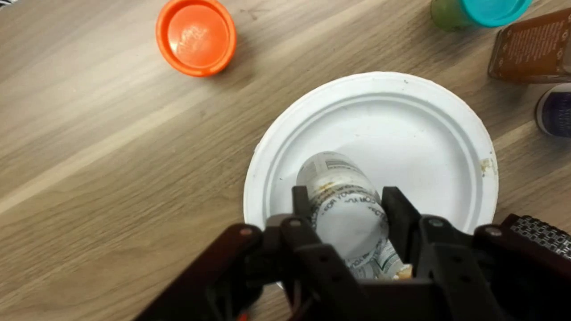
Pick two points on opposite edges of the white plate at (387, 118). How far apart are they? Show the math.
Real size ≈ 19.9 cm
Edges: (256, 148), (494, 154)
Apparent size = √((494 - 256)² + (154 - 148)²) = 238 px
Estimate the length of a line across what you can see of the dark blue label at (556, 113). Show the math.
Real size ≈ 3.6 cm
Edges: (556, 92), (556, 135)
Apparent size = 135 - 92 = 43 px
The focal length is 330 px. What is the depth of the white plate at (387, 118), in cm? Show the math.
Distance from the camera = focal length × real size / apparent size = 330 × 19.9 / 238 = 27.6 cm
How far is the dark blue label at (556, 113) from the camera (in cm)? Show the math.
Distance from the camera = focal length × real size / apparent size = 330 × 3.6 / 43 = 27.6 cm
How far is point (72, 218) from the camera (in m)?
0.283
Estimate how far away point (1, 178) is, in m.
0.273
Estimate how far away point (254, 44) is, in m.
0.265
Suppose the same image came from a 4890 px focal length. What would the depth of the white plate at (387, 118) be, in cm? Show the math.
Distance from the camera = focal length × real size / apparent size = 4890 × 19.9 / 238 = 408.9 cm
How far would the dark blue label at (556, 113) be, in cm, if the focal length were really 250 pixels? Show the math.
Distance from the camera = focal length × real size / apparent size = 250 × 3.6 / 43 = 20.9 cm
